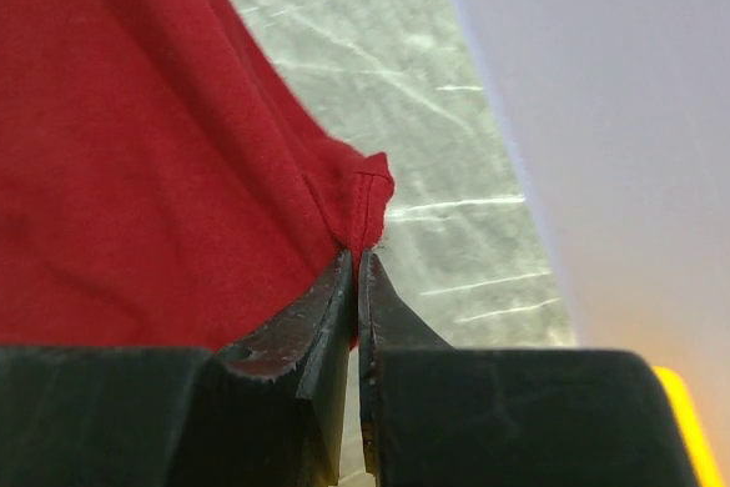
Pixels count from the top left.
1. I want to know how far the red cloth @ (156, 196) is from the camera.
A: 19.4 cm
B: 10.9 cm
A
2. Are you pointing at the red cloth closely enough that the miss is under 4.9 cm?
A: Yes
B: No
B
